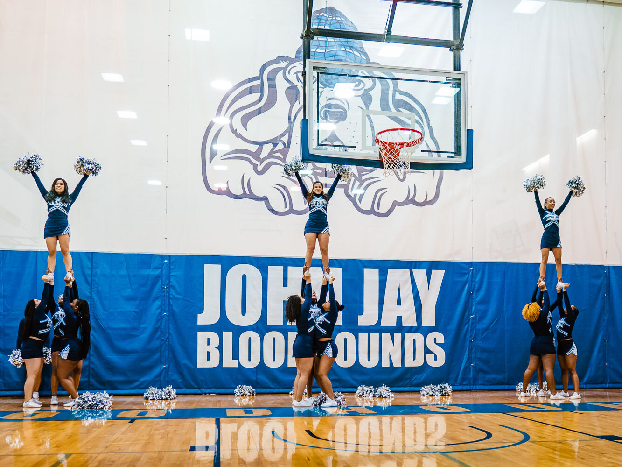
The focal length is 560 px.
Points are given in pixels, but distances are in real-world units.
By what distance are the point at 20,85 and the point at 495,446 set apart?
9716 millimetres

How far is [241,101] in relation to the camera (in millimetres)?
10803

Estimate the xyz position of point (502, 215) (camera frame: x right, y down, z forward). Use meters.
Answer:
(3.91, -0.36, 11.37)

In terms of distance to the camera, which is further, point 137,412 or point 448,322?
point 448,322

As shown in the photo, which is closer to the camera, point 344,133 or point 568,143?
point 344,133

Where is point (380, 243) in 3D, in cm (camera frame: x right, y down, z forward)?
(135, 19, 1093)

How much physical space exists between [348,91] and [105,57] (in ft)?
17.0

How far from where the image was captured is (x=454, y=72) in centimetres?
799

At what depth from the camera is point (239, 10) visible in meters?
11.0

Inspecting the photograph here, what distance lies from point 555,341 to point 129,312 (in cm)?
820

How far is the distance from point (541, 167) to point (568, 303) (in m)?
3.24

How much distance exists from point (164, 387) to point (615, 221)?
31.7 feet

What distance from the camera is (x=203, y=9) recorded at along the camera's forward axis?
10861 mm

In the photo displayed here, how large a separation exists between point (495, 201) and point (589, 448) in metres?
6.61

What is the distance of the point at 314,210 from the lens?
8945 millimetres

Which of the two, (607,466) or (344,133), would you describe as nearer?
(607,466)

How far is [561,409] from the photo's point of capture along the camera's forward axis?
8.21 m

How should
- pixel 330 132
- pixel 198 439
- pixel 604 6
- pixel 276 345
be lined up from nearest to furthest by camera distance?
pixel 198 439 < pixel 330 132 < pixel 276 345 < pixel 604 6

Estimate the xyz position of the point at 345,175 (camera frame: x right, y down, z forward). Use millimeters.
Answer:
(548, -933, 8993)

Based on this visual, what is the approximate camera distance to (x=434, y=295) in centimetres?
1098

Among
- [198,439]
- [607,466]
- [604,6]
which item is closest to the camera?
[607,466]

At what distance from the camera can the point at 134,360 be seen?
32.5 feet

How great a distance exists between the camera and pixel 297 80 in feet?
36.1
